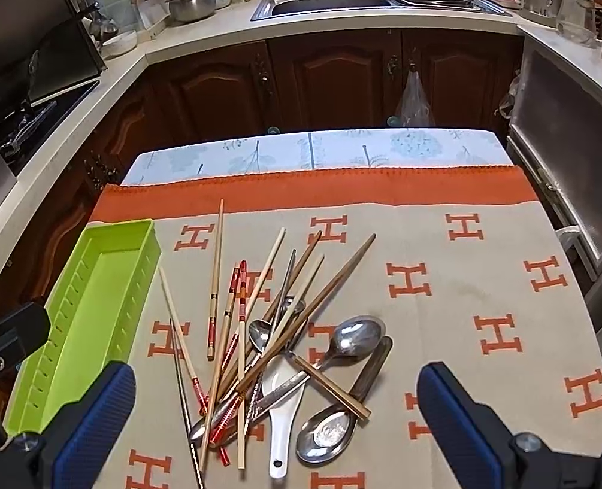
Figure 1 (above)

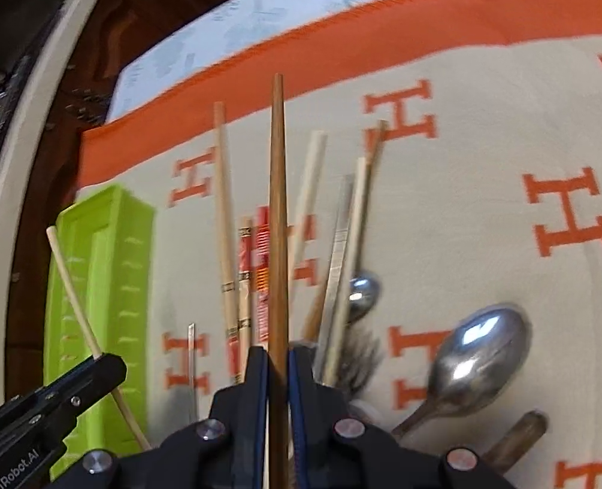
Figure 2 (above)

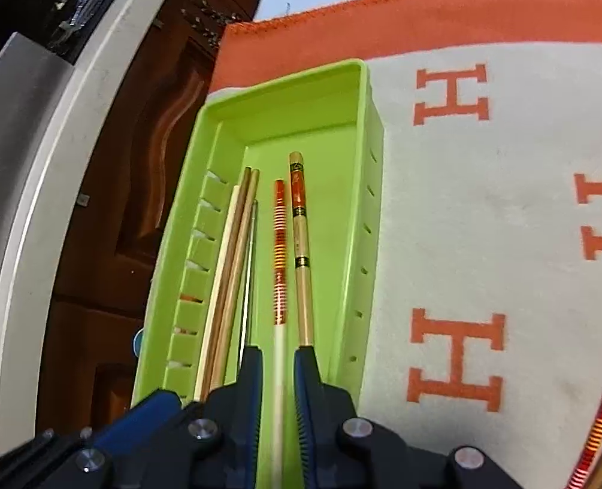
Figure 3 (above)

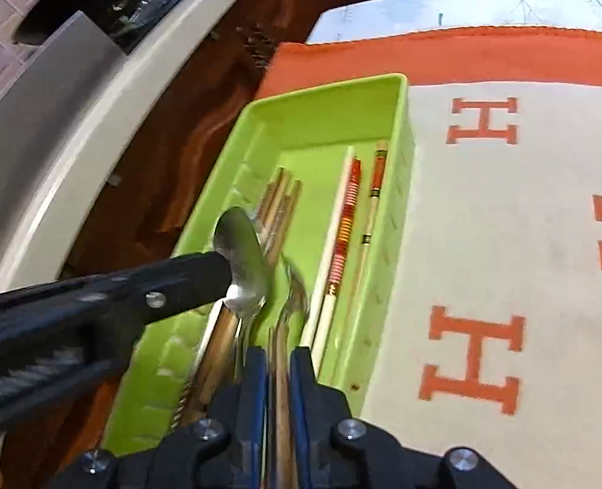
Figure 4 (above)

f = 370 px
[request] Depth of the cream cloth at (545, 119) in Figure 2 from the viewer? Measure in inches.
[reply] It's roughly 6.7 in from the lens.
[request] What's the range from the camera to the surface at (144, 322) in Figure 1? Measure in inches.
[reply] About 15.3 in from the camera.
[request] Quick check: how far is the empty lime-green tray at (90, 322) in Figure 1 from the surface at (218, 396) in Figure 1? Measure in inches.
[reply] Roughly 8.0 in.
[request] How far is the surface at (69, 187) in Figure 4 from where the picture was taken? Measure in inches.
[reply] Its depth is about 10.0 in.
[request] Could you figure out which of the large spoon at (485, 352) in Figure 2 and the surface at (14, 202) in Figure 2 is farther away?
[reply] Probably the surface at (14, 202) in Figure 2.
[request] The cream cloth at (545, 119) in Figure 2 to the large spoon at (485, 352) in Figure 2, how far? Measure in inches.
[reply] Somewhere around 5.4 in.
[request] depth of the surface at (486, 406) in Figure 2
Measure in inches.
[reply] The camera is 6.0 in from the surface at (486, 406) in Figure 2.
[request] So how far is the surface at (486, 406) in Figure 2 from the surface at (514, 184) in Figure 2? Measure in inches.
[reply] Straight line: 4.6 in.
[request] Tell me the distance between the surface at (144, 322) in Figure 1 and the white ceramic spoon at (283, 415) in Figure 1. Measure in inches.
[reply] The distance is about 7.8 in.
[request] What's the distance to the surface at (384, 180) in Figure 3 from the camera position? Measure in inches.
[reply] Around 7.9 in.
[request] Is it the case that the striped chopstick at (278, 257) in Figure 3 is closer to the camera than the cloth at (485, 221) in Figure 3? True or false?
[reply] False.
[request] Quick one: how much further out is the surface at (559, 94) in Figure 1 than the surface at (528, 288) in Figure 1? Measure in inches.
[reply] by 13.4 in
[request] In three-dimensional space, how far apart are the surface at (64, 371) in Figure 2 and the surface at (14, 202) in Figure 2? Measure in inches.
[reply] ~10.0 in
